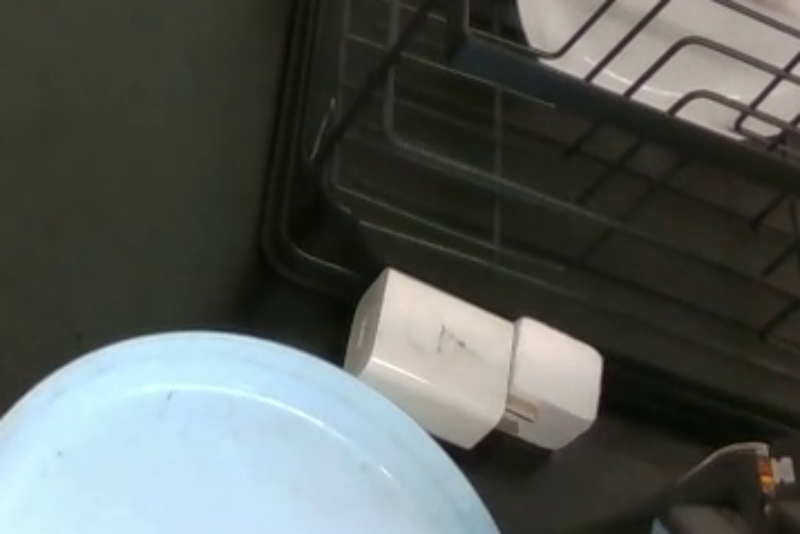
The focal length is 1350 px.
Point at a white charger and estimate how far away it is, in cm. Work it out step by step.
Position in the image: (472, 374)
Endpoints: (351, 331), (593, 418)
Size in the image = sqrt((593 - 351)**2 + (418 - 331)**2) = 257 px
True size ~ 9.3 cm
Depth = focal length * true size / size in the image = 1350 * 9.3 / 257 = 48.9 cm
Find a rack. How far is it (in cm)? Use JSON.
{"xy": [680, 235], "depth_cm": 59.6}
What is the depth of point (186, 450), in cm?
44.9
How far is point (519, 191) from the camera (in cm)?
54.0
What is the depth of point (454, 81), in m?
0.603
